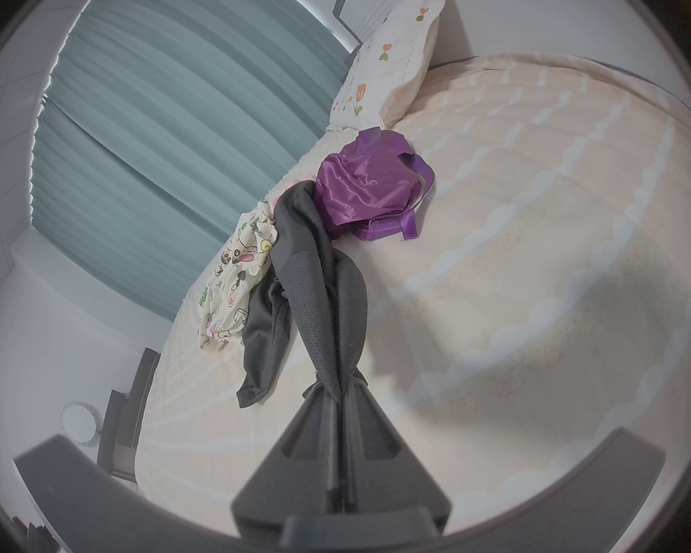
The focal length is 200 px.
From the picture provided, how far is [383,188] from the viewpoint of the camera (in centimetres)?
20.3

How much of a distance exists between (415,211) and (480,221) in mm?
69

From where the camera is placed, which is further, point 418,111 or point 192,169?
point 192,169

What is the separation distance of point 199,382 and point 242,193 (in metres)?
1.354

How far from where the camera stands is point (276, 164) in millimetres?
1234

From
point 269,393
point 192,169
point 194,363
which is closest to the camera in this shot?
point 269,393

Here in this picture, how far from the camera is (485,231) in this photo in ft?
0.467

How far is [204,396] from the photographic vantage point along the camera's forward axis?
310 millimetres

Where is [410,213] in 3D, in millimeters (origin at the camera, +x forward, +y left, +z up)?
(182, -61, 59)

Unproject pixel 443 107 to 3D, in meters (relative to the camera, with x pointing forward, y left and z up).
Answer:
(0.287, -0.185, 0.309)

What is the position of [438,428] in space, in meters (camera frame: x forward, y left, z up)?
(0.098, -0.057, -0.090)

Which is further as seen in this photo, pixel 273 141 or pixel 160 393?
pixel 273 141

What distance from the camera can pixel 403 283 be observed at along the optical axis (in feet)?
0.562

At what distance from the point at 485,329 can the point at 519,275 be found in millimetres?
44

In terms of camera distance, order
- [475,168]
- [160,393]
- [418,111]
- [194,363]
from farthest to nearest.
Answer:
[160,393] → [194,363] → [418,111] → [475,168]

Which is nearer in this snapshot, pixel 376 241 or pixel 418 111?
pixel 376 241

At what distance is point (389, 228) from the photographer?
208mm

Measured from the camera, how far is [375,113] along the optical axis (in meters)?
0.345

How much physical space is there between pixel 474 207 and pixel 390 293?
0.109m

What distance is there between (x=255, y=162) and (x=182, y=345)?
1.196 metres

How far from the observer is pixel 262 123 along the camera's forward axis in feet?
3.397

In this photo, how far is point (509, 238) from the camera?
0.126 metres

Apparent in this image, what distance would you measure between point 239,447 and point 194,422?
8.70 inches
